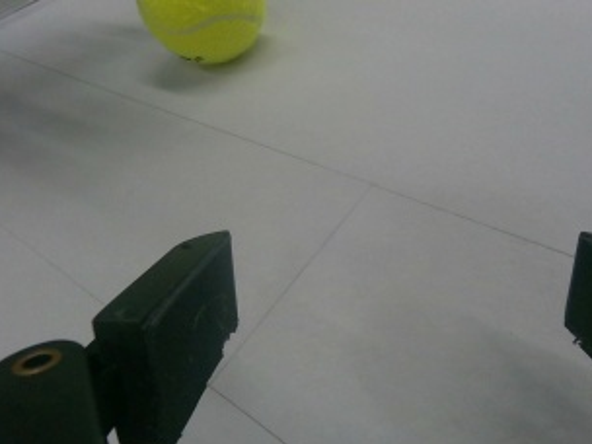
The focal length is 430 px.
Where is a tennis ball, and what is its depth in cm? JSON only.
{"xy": [205, 30], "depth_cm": 21.5}
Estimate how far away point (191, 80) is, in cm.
24.3
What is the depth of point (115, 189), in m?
0.192
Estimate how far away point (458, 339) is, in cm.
12.5
